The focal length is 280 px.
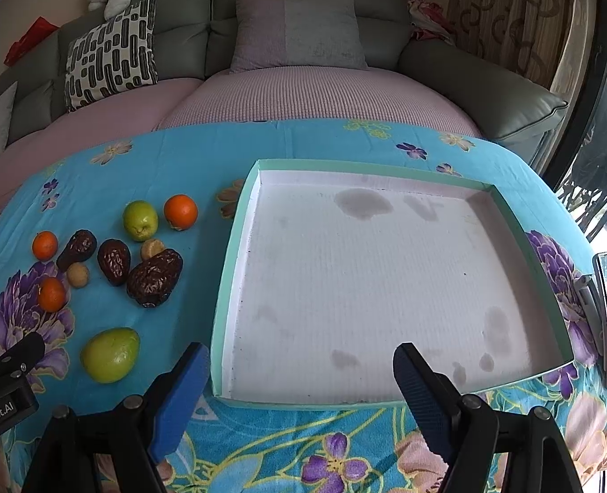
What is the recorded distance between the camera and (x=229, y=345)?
0.583 ft

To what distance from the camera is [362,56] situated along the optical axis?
27.20 inches

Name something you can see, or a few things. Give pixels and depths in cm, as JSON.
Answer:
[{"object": "tray", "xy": [230, 279], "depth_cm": 18.8}]

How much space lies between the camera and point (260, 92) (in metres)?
0.512

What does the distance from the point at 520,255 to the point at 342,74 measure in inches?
24.91

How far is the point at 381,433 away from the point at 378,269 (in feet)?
0.437

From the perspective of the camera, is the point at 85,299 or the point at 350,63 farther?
the point at 350,63

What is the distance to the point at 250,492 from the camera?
113 mm

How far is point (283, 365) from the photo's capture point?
173 mm

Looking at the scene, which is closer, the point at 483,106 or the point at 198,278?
the point at 198,278

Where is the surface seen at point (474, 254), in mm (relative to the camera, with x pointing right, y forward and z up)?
(177, 244, -4)

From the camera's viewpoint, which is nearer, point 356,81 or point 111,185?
point 111,185

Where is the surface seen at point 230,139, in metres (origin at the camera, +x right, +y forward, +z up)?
(-0.108, 0.380, 0.162)

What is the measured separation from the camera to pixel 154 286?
0.189 meters

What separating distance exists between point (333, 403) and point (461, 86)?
809 millimetres

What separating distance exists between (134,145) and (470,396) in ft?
1.709

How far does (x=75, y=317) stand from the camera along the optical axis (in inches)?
7.27

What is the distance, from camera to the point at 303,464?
128 millimetres
